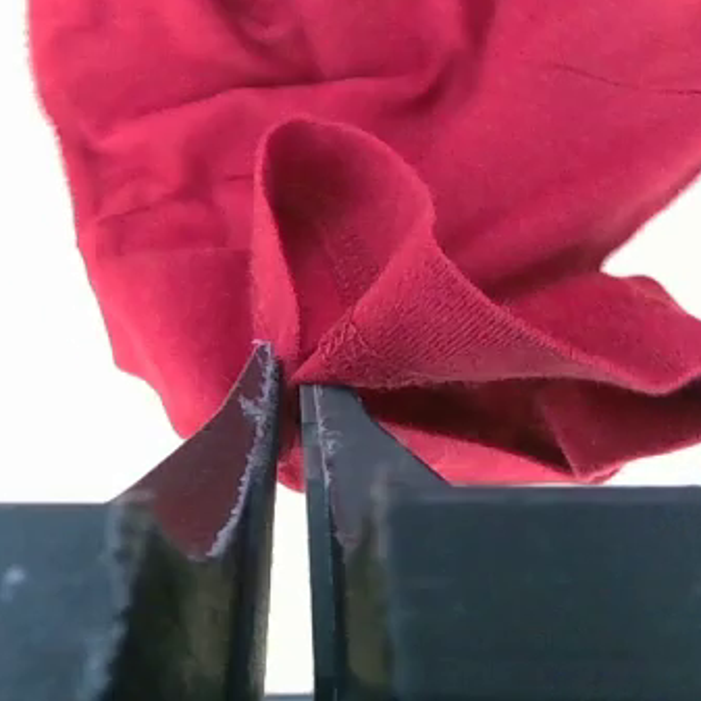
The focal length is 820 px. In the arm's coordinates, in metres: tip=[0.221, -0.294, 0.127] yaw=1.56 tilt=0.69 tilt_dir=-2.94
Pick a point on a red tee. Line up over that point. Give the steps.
Red tee: at (387, 42)
Spot straight below the gripper: (360, 257)
Offset right in the picture ≈ 0.009 m
Offset up in the picture ≈ 0.065 m
Picture right, in the arm's axes = (cos(yaw), sin(yaw)) = (cos(1.56), sin(1.56)) = (0.011, 1.000)
Picture up, in the arm's axes = (-sin(yaw), cos(yaw)) = (-1.000, 0.011)
Move = offset right * picture right + offset up * picture up = 0.009 * (0.011, 1.000) + 0.065 * (-1.000, 0.011) = (-0.065, 0.010) m
Goal = tip + move = (0.221, -0.294) + (-0.065, 0.010) = (0.156, -0.284) m
Distance to move = sqrt((-0.065)^2 + 0.010^2) = 0.066 m
Lined up before moving (within 0.02 m)? 0.066 >= 0.02, so no
